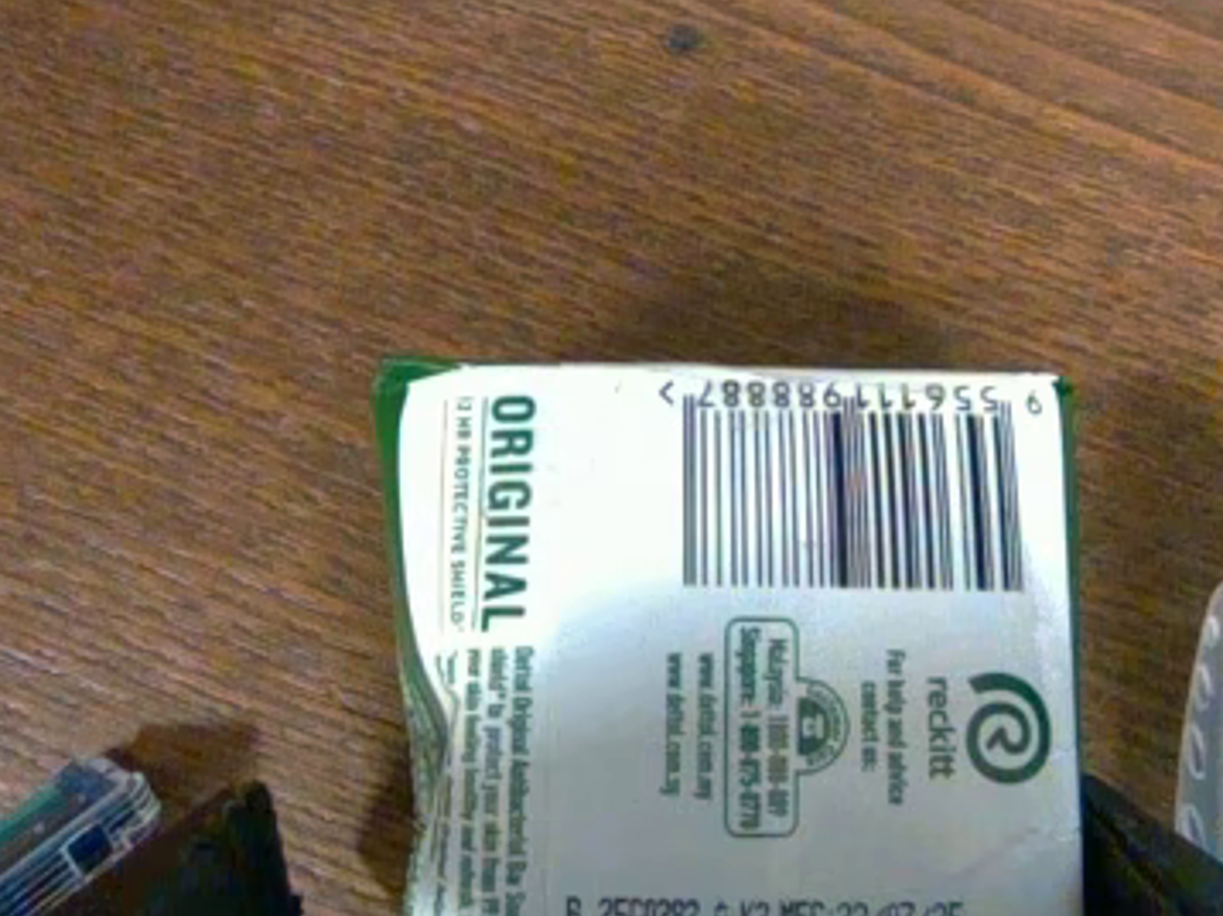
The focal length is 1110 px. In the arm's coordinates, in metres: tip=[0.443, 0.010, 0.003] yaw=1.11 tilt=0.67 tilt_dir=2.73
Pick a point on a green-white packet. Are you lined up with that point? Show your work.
Green-white packet: at (732, 562)
Spot straight below the gripper: (661, 839)
Offset right in the image: about 0.005 m
Offset up in the image: about 0.023 m
Image right, in the arm's axes = (cos(yaw), sin(yaw)) = (cos(1.11), sin(1.11)) = (0.445, 0.896)
Image up, in the arm's axes = (-sin(yaw), cos(yaw)) = (-0.896, 0.445)
Move = offset right * image right + offset up * image up = 0.005 * (0.445, 0.896) + 0.023 * (-0.896, 0.445) = (-0.018, 0.015) m
New position = tip + move = (0.443, 0.010) + (-0.018, 0.015) = (0.425, 0.025) m
Length of the move = sqrt((-0.018)^2 + 0.015^2) = 0.023 m
Lined up (within 0.02 m)? 0.023 >= 0.02, so no
